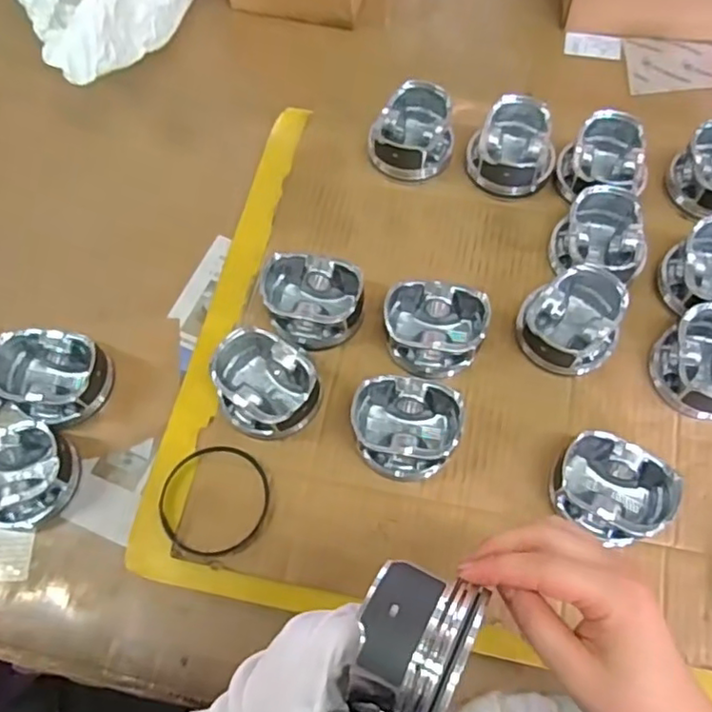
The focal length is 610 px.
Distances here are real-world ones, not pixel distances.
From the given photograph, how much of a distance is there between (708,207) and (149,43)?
21.99 inches

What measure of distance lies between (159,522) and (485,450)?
0.27 meters

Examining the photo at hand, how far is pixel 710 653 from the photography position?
430mm

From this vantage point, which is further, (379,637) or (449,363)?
(449,363)

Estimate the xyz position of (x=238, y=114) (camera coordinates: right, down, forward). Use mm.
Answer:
(-124, -255, 671)

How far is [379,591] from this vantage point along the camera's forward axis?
265mm

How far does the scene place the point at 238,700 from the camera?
272mm

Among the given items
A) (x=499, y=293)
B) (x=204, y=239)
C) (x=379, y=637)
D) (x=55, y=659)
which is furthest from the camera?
(x=204, y=239)

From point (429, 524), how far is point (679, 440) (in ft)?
0.73

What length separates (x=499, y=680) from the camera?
432mm

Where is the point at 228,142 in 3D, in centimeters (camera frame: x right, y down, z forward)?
(-13.3, -22.4, 66.4)

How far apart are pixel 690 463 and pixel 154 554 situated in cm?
44.0

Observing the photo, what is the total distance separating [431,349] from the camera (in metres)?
0.51

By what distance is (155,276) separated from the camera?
0.63 meters

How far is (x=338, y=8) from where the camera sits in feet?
2.30

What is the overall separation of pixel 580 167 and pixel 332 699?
502 mm

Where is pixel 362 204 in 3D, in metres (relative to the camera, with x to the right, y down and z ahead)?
(0.007, -0.149, 0.614)

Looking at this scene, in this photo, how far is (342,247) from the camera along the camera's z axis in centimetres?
59.5

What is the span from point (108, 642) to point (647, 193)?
62.8 centimetres

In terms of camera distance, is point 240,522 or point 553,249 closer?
point 240,522

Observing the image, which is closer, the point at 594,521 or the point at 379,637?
the point at 379,637

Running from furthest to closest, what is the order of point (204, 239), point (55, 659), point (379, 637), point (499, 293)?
point (204, 239)
point (499, 293)
point (55, 659)
point (379, 637)

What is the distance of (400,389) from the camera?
1.593ft
